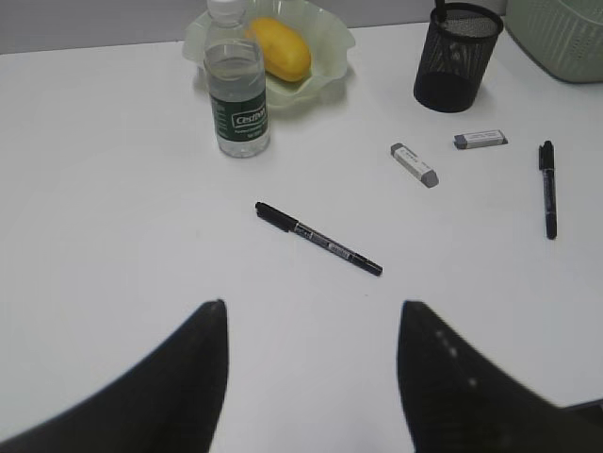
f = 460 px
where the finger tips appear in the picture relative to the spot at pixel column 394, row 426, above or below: Above
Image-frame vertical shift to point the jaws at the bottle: Up
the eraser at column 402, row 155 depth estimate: 51.2 centimeters
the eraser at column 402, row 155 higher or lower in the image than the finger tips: Higher
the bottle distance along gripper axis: 35.3 centimeters
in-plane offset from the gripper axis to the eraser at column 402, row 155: Right 10.7 centimeters, then down 5.5 centimeters
